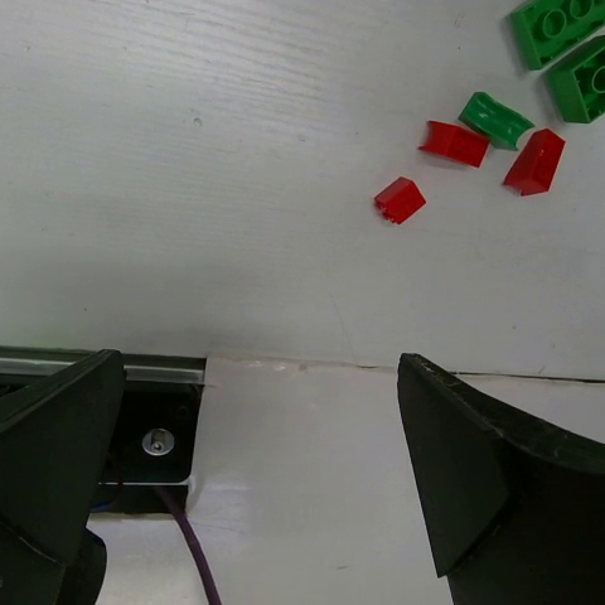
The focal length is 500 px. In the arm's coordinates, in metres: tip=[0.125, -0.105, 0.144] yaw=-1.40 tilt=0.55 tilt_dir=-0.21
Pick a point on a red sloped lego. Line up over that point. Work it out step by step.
Red sloped lego: pixel (532, 173)
Where the gripper would land: (213, 248)
Offset right in the image: about 0.177 m
Offset up in the image: about 0.039 m
Image right, in the arm's axes = (cos(yaw), sin(yaw)) = (cos(-1.40), sin(-1.40)) = (0.170, -0.985)
Image up, in the arm's axes = (-sin(yaw), cos(yaw)) = (0.985, 0.170)
Move = offset right * image right + offset up * image up = 0.177 * (0.170, -0.985) + 0.039 * (0.985, 0.170) = (0.069, -0.168) m
Target = tip + move = (0.125, -0.105) + (0.069, -0.168) = (0.194, -0.273) m
Length of the move = sqrt(0.069^2 + (-0.168)^2) = 0.182 m
Lined up already (within 0.02 m)? 0.182 >= 0.02, so no
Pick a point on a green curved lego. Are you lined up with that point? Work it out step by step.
Green curved lego: pixel (484, 114)
Where the gripper would land: (213, 248)
Offset right in the image: about 0.147 m
Offset up in the image: about 0.070 m
Image right, in the arm's axes = (cos(yaw), sin(yaw)) = (cos(-1.40), sin(-1.40)) = (0.170, -0.985)
Image up, in the arm's axes = (-sin(yaw), cos(yaw)) = (0.985, 0.170)
Move = offset right * image right + offset up * image up = 0.147 * (0.170, -0.985) + 0.070 * (0.985, 0.170) = (0.094, -0.133) m
Target = tip + move = (0.125, -0.105) + (0.094, -0.133) = (0.219, -0.238) m
Length of the move = sqrt(0.094^2 + (-0.133)^2) = 0.163 m
Lined up (within 0.02 m)? 0.163 >= 0.02, so no
